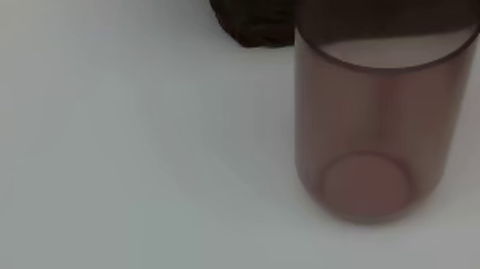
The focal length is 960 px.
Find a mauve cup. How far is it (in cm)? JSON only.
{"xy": [387, 19], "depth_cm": 32.6}
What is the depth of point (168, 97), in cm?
43.8
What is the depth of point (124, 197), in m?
0.408
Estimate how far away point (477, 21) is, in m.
0.315
